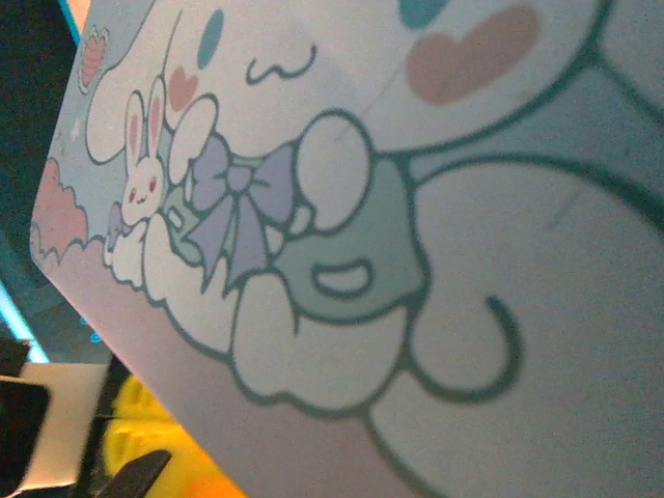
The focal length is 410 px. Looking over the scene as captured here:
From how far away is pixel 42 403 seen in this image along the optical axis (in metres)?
0.167

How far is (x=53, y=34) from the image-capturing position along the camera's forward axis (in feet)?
1.737

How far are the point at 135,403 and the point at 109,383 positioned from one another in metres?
0.035

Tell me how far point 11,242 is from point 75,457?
51.3cm

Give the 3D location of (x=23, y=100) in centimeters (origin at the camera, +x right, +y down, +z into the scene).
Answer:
(-40.6, -20.0, 52.6)

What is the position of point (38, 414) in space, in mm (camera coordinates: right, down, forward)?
(-121, 66, 165)

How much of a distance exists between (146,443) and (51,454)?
5.6 centimetres

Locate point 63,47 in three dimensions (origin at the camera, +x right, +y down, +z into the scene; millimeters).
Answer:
(-362, -277, 540)

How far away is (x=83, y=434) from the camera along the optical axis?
0.585 ft

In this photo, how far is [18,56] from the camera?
0.512 meters

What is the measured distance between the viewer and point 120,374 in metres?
0.182

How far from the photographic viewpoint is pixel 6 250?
0.552 meters

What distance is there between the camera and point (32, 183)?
0.553m

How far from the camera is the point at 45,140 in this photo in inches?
21.69

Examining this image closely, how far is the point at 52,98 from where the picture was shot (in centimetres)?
54.5
